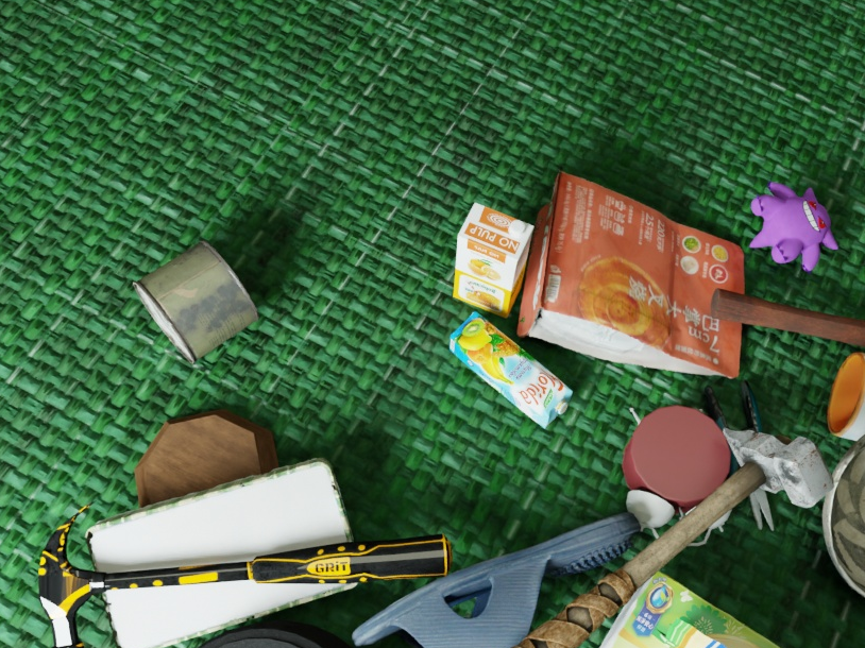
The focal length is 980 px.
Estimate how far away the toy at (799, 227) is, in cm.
101.2
